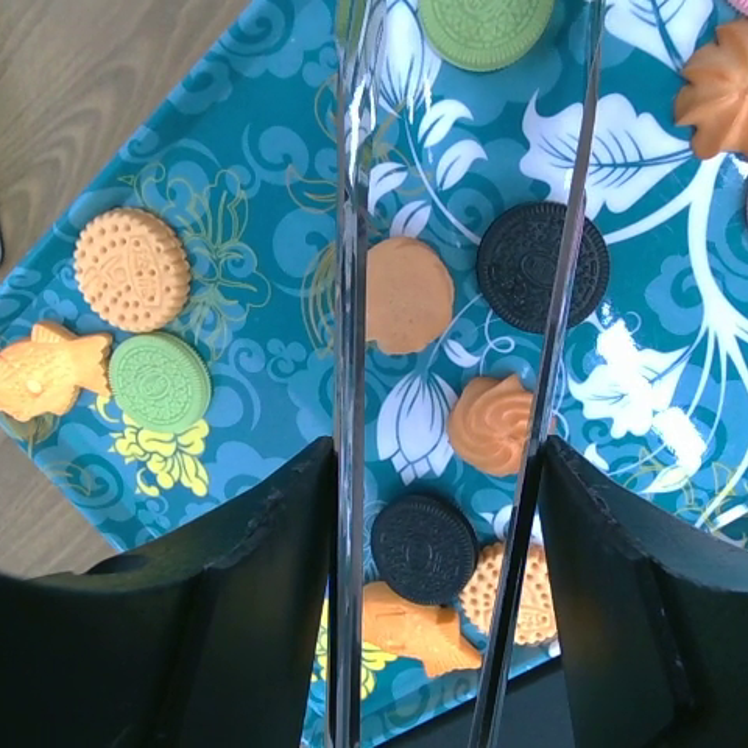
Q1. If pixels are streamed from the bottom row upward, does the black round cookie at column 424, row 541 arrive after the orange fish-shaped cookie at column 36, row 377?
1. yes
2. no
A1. 2. no

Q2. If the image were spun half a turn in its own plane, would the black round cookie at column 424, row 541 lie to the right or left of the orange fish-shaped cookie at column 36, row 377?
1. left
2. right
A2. 1. left

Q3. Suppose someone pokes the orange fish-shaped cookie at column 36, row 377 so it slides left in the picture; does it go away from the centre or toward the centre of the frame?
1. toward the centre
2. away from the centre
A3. 2. away from the centre

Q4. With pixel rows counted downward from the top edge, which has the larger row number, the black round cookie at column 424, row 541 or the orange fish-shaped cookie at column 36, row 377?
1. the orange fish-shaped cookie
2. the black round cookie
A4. 2. the black round cookie

